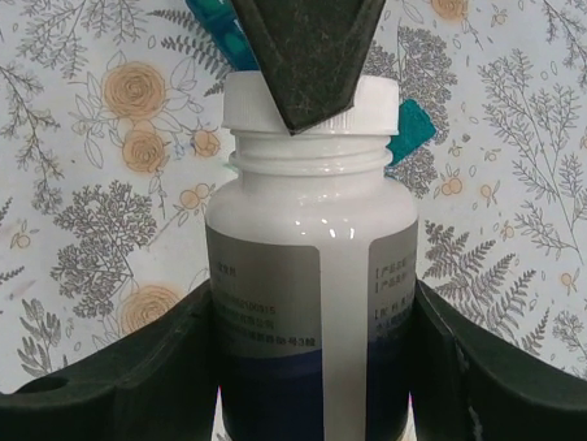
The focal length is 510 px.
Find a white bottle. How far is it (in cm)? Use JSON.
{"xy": [313, 232], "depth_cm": 10.2}
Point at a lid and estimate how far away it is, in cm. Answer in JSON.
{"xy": [249, 111], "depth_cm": 10.3}
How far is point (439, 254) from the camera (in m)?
0.356
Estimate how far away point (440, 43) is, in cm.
37.8
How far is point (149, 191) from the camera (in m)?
0.325
